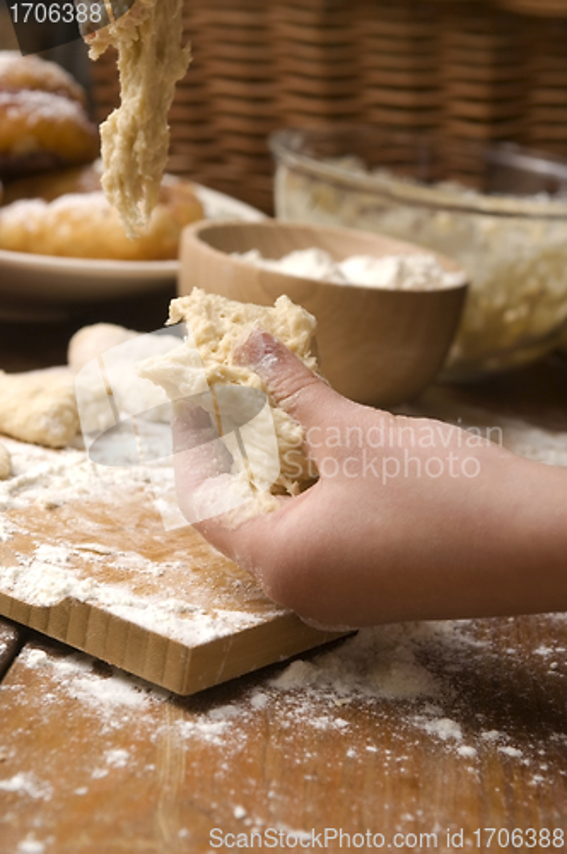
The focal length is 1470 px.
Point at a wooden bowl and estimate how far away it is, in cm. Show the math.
Position in the image: (345, 316)
Edge pixels: (185, 231), (444, 354)
Span in pixels = sqrt((444 - 185)**2 + (354 - 231)**2) = 287 px
Actual span ~ 14.5 cm
Distance = focal length * actual span / span in pixels = 1470 * 14.5 / 287 = 74.3 cm
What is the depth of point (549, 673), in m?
0.56
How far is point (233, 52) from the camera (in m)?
0.95
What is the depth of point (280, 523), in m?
0.53
